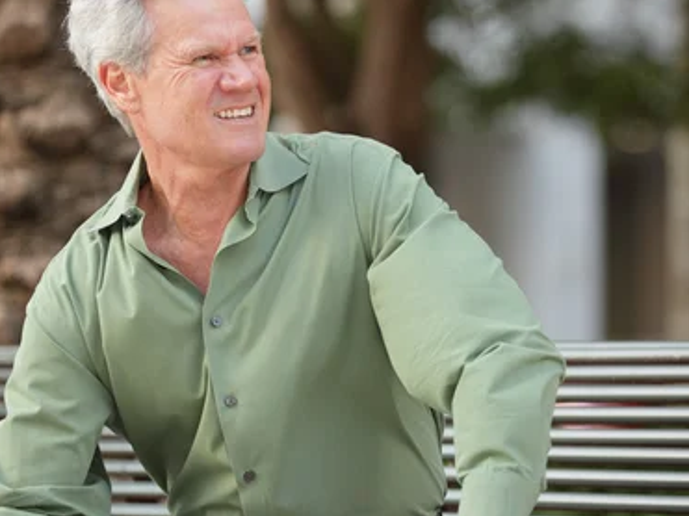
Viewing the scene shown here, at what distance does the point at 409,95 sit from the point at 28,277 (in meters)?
8.04

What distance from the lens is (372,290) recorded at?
5.45 m

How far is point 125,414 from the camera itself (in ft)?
18.9

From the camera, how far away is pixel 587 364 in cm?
704

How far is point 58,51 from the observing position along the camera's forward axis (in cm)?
1069

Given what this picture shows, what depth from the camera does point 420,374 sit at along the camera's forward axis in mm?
5249

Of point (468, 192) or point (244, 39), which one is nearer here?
point (244, 39)

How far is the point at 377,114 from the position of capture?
59.1ft

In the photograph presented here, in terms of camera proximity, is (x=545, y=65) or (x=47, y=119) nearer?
(x=47, y=119)

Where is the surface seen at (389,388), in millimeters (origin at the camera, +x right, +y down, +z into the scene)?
(74, 218, 5624)

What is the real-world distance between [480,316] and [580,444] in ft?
6.28

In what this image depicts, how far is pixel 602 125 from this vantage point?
23262mm

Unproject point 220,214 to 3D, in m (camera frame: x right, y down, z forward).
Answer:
(-0.21, -0.07, 5.73)

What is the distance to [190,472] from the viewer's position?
576 centimetres

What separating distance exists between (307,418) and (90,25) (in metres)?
0.77

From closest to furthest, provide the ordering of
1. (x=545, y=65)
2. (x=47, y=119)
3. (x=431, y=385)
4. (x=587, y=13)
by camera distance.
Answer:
1. (x=431, y=385)
2. (x=47, y=119)
3. (x=545, y=65)
4. (x=587, y=13)

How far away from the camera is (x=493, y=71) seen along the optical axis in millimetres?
24686

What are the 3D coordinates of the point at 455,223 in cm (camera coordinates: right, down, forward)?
(18, -6, 545)

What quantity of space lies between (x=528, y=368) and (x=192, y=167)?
0.86m

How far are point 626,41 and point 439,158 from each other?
18.5 m

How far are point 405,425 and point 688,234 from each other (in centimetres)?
1968

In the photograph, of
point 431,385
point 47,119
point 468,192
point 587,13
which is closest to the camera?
point 431,385

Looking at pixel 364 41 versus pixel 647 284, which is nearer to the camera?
pixel 364 41
